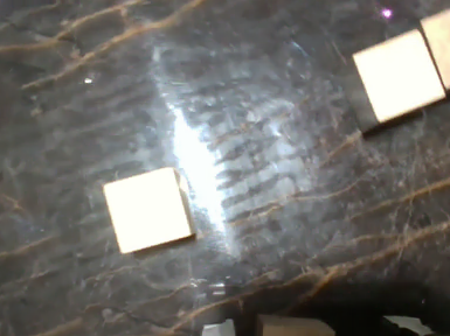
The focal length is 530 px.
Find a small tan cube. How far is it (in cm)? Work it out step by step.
Pixel: (145, 197)
Opposite edges: (111, 220), (186, 199)
Size in pixels = sqrt((186 - 111)^2 + (220 - 199)^2) = 78 px
Actual size ≈ 3.2 cm
Depth = focal length * actual size / size in pixels = 530 * 3.2 / 78 = 21.7 cm
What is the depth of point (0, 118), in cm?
24.9
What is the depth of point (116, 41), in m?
0.250
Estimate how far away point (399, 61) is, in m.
0.219
